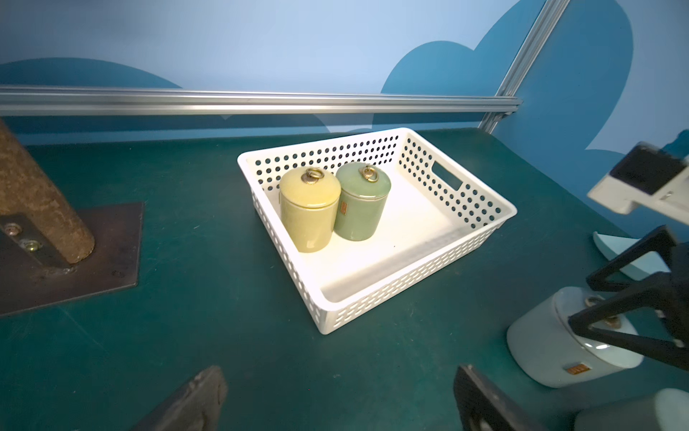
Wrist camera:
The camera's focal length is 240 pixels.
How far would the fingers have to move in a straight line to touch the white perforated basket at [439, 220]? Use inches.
15.0 inches away.
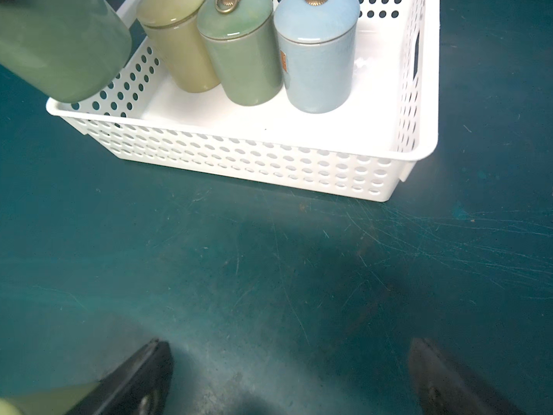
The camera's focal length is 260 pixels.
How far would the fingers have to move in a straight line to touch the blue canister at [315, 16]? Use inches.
10.2 inches away.
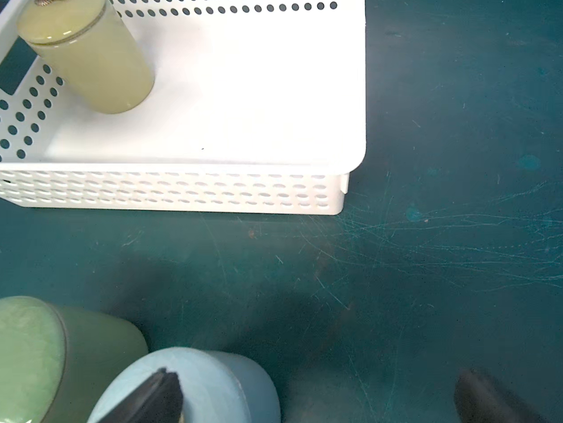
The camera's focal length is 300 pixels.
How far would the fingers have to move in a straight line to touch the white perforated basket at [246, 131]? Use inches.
10.7 inches away.
